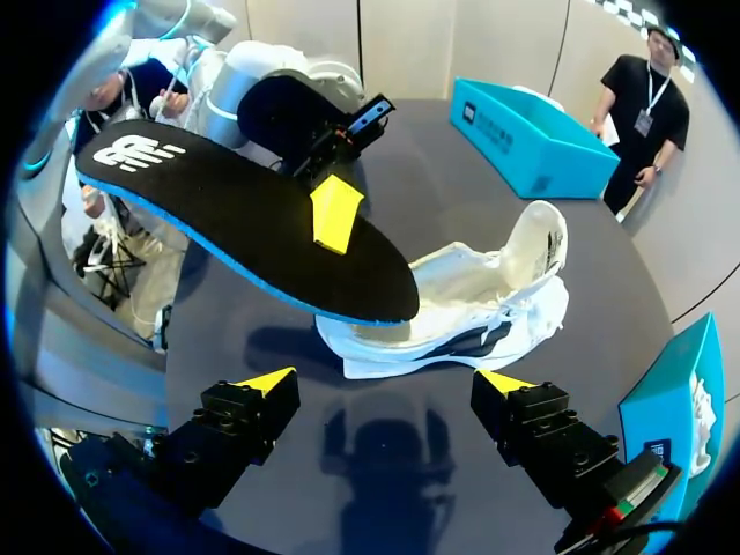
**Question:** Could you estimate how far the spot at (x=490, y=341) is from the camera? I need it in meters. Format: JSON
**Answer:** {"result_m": 0.213}

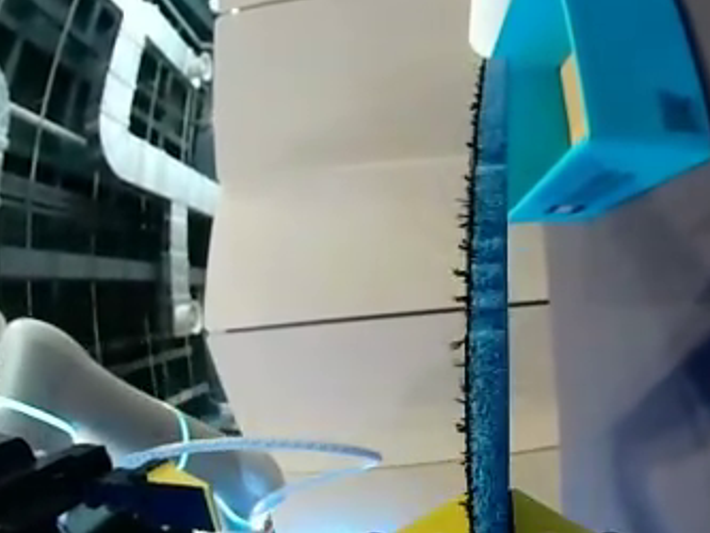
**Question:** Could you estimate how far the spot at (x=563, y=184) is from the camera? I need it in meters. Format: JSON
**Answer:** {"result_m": 0.454}

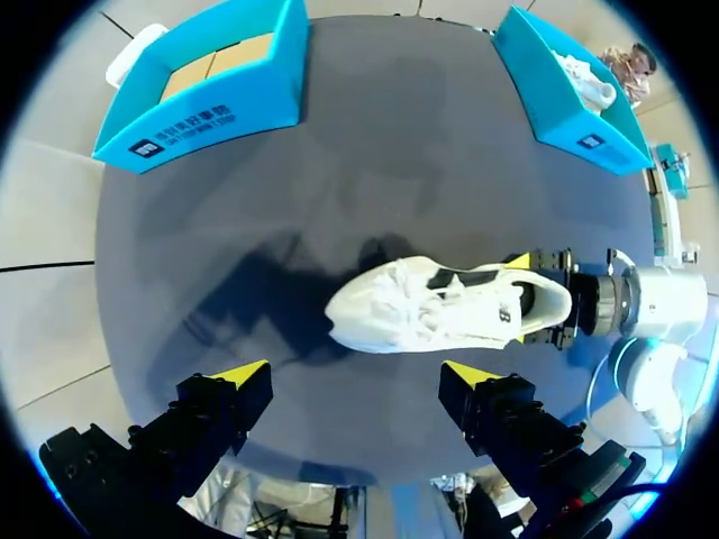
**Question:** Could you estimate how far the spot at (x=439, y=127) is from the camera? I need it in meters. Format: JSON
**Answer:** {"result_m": 0.289}

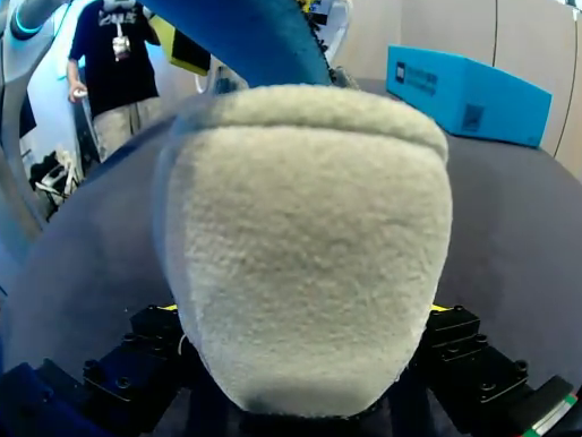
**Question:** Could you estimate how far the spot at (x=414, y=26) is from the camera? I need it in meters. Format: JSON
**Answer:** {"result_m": 1.137}

